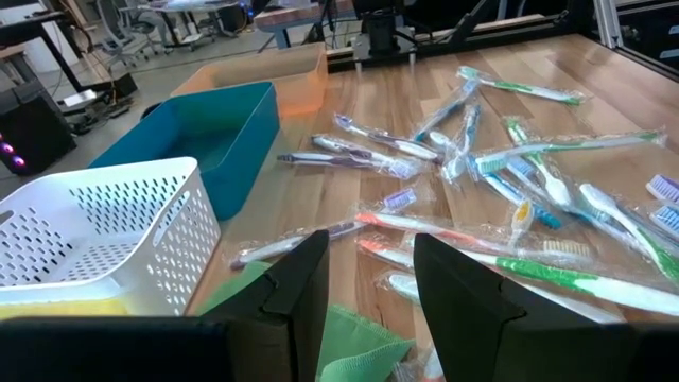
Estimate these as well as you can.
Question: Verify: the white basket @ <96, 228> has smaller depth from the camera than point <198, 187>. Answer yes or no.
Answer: No.

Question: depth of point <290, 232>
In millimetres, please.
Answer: 344

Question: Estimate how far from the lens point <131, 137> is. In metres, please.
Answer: 0.467

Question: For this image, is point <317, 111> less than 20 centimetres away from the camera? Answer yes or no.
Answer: No.

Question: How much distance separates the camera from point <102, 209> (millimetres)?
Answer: 364

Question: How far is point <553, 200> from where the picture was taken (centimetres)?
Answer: 29.2

